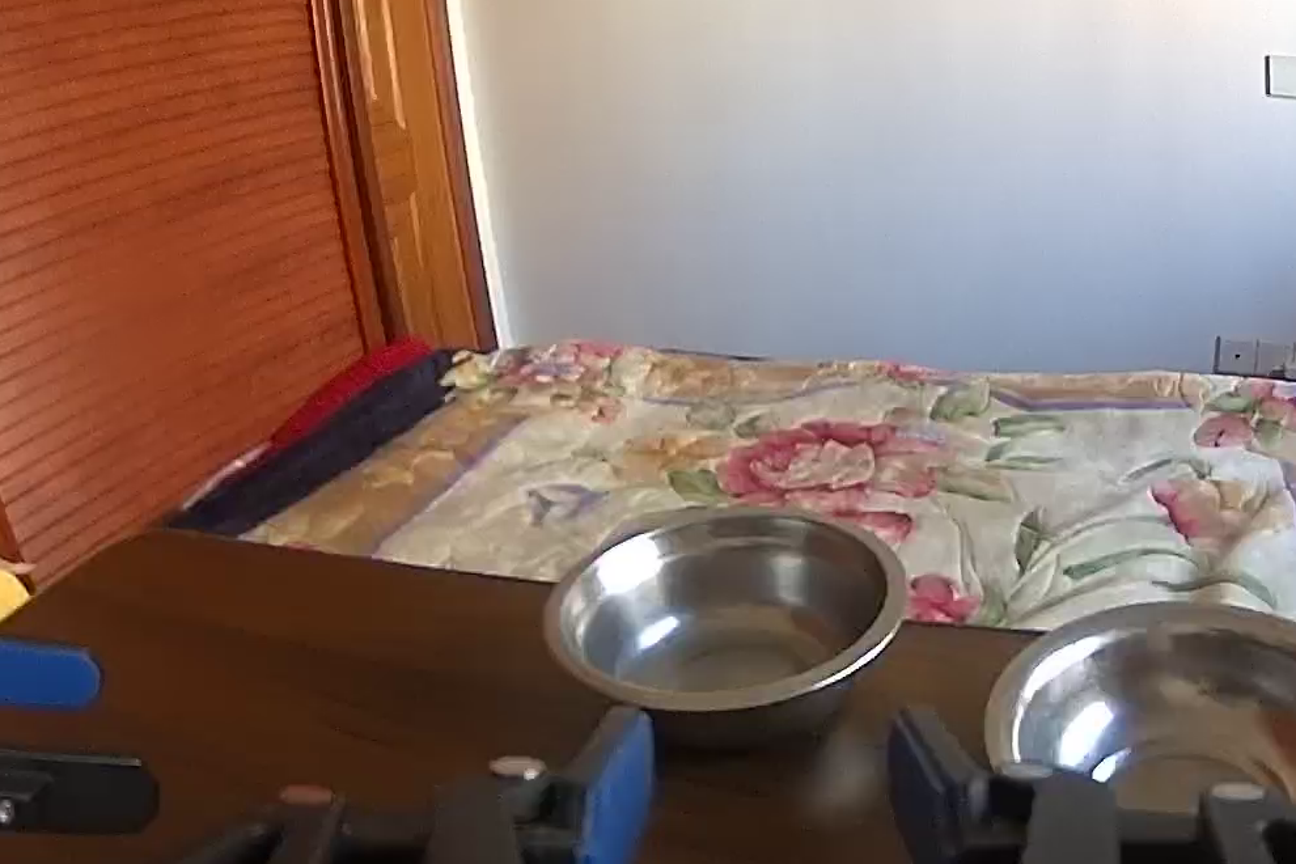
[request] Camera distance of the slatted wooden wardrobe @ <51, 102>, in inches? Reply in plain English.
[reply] The slatted wooden wardrobe @ <51, 102> lies at roughly 30.8 in from the camera.
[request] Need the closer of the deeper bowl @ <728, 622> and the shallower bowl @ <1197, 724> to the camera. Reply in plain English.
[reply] Of the deeper bowl @ <728, 622> and the shallower bowl @ <1197, 724>, the one in front from the camera's view is the shallower bowl.
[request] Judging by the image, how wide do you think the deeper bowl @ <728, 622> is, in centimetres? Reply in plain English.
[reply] Width-wise, the deeper bowl @ <728, 622> comes in at 12.0 cm.
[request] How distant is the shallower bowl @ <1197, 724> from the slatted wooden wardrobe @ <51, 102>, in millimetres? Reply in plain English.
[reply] The estimated distance from the shallower bowl @ <1197, 724> to the slatted wooden wardrobe @ <51, 102> is 1183 mm.
